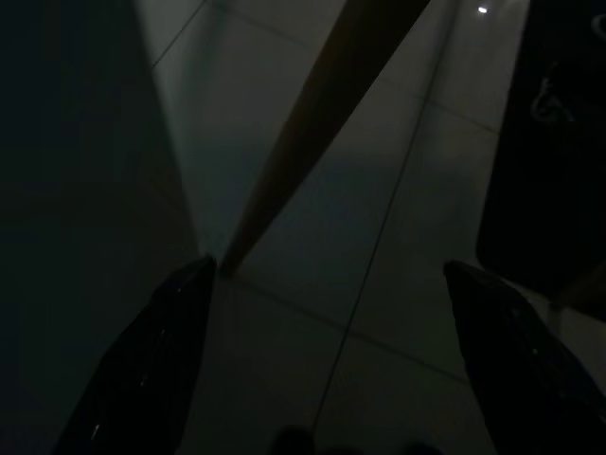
distant one of the spot at pixel (397,243), the spot at pixel (514,291) = spot at pixel (397,243)
3D distance between the spot at pixel (403,358) and the spot at pixel (397,243) (cm) = 23.2
less depth (the spot at pixel (557,60) vs the spot at pixel (363,249)) = spot at pixel (363,249)
the spot at pixel (222,233) depth from viewpoint (cm) = 73.0
